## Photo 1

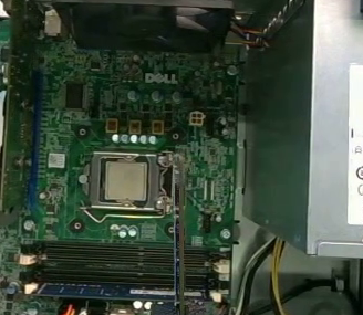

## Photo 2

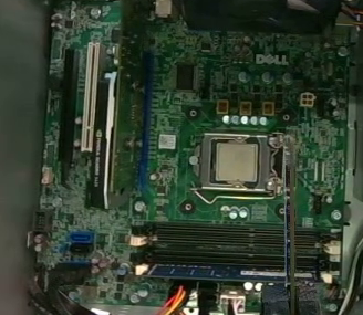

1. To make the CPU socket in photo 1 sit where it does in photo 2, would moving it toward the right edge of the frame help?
yes
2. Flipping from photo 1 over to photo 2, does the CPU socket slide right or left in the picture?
right
